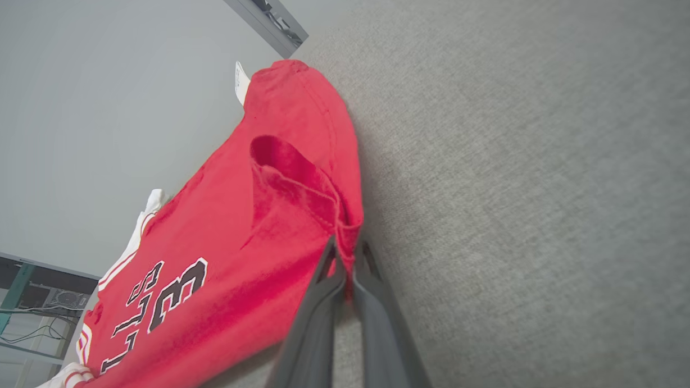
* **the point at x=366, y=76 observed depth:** 7.2 in
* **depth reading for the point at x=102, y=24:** 19.8 in
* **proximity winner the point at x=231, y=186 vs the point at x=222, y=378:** The point at x=222, y=378
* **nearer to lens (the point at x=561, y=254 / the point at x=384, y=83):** The point at x=561, y=254
